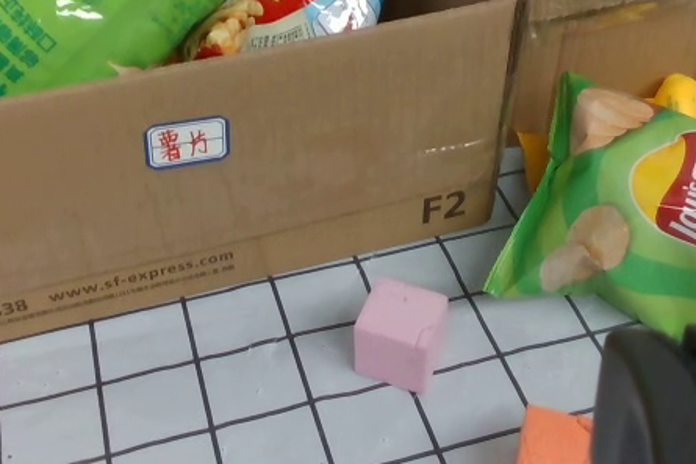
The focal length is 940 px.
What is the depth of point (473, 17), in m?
0.426
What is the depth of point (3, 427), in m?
0.447
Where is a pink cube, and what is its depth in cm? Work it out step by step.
Location: (401, 324)
Edge pixels: (384, 380), (415, 287)
Apparent size = √((415 − 384)² + (380 − 287)²) = 98 px
Actual size ≈ 4.7 cm
Depth = focal length × actual size ÷ apparent size = 940 × 4.7 ÷ 98 = 45.1 cm
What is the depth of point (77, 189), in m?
0.424
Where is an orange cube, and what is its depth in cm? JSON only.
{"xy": [552, 458], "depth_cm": 38.2}
